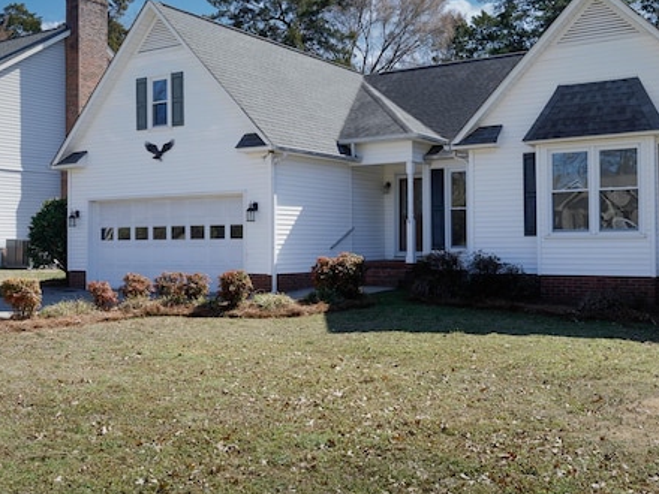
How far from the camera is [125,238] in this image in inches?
838

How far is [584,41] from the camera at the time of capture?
51.9 feet

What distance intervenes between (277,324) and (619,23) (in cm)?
911

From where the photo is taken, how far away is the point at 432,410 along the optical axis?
7642 millimetres

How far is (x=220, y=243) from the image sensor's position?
19.5 m

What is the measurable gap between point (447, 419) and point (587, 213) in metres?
9.25

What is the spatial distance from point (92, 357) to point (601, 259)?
384 inches

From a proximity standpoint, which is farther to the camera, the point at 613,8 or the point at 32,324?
the point at 613,8

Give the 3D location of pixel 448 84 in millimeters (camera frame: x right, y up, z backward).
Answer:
(3469, 4733, -22506)

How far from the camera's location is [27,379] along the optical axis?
9.18 meters

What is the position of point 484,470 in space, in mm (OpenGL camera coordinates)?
(1205, -1739, -6042)

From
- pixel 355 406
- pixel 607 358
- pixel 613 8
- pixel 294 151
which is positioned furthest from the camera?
pixel 294 151

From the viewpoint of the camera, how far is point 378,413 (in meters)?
7.55

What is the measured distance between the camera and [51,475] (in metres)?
6.16

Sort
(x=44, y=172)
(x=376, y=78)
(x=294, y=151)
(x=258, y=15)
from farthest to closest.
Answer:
(x=258, y=15), (x=44, y=172), (x=376, y=78), (x=294, y=151)

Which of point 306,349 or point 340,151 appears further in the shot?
point 340,151

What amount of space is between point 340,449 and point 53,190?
1102 inches

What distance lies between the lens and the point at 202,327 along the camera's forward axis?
1330 centimetres

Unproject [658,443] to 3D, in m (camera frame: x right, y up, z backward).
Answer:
(2.78, -1.67, -6.50)

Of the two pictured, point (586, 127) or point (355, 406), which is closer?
point (355, 406)

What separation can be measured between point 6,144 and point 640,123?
78.6 ft

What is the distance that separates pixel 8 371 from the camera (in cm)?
963

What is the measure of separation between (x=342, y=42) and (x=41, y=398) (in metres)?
37.5
